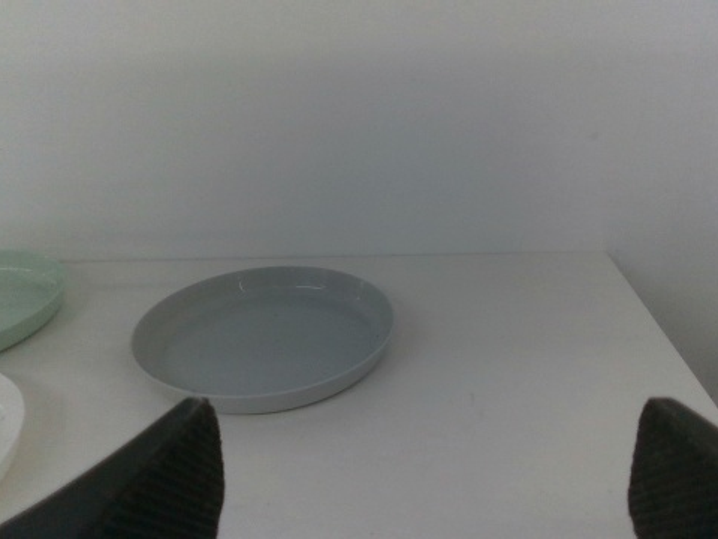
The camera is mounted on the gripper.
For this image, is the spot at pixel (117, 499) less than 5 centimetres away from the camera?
Nope
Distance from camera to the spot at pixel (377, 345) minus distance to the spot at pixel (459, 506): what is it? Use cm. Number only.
13.9
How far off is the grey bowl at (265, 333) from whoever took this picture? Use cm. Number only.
52.2
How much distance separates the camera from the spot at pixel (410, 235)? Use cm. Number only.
64.4
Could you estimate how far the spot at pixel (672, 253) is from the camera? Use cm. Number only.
65.0
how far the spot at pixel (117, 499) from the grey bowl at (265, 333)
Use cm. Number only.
44.1
